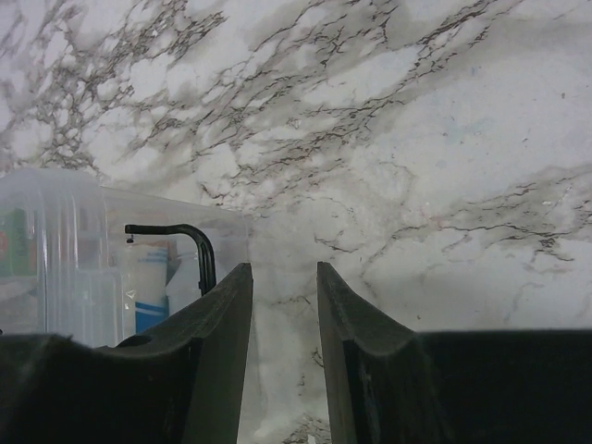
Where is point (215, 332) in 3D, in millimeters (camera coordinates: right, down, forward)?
(-19, 25, 82)

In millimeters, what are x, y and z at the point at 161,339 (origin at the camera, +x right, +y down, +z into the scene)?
(-28, 24, 74)

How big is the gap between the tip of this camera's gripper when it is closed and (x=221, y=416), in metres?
0.071

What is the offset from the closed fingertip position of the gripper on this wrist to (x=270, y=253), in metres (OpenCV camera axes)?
(-0.013, 0.001, 0.098)

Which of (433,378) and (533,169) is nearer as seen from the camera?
(433,378)

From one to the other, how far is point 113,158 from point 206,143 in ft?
0.428

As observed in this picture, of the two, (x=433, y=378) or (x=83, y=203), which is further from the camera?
(x=83, y=203)

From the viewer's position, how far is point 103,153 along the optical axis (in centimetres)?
36.8

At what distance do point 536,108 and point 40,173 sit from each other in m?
0.227

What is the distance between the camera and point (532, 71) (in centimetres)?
17.2

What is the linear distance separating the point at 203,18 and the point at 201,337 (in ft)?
0.992

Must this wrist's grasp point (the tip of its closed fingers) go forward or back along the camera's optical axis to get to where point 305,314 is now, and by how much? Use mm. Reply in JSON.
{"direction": "forward", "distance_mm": 81}

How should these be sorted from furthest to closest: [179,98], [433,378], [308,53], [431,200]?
[179,98], [308,53], [431,200], [433,378]

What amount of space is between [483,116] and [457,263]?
0.076m

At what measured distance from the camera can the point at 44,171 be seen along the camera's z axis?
157 mm

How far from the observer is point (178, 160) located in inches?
11.98

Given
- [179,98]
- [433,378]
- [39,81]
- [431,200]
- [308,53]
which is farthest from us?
[39,81]

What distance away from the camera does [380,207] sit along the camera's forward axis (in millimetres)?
208

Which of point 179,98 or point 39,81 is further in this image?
point 39,81

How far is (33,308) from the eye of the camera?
159 millimetres

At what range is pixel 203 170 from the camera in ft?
0.941

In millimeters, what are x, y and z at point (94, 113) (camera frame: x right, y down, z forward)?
(-216, -117, 382)

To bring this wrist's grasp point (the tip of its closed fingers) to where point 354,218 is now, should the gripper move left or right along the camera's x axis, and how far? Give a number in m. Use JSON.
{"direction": "right", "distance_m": 0.039}

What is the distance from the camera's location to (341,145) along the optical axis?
22.3cm

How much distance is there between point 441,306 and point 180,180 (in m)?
0.221

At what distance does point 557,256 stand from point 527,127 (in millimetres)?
62

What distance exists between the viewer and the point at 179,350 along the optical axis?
0.216ft
